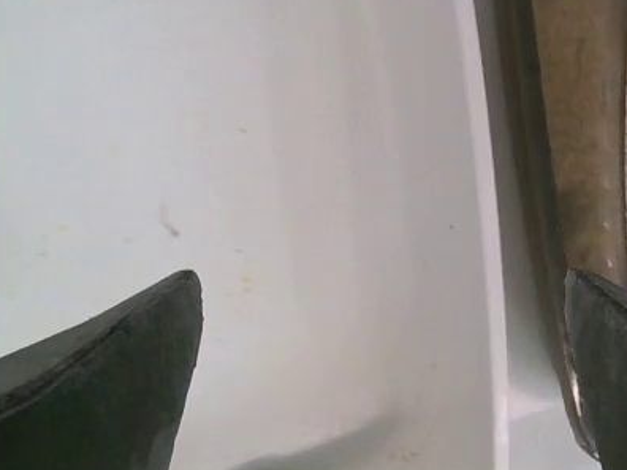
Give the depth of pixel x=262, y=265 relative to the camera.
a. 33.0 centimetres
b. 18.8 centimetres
a. 33.0 centimetres
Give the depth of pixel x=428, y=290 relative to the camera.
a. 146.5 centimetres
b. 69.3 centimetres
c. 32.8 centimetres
c. 32.8 centimetres
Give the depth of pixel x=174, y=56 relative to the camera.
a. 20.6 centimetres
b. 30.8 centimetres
b. 30.8 centimetres
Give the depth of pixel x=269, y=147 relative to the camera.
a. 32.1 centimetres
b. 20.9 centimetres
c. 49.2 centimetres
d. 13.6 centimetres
a. 32.1 centimetres
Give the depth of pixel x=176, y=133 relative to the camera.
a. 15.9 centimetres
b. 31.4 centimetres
b. 31.4 centimetres
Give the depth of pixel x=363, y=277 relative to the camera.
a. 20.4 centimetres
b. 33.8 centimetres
b. 33.8 centimetres
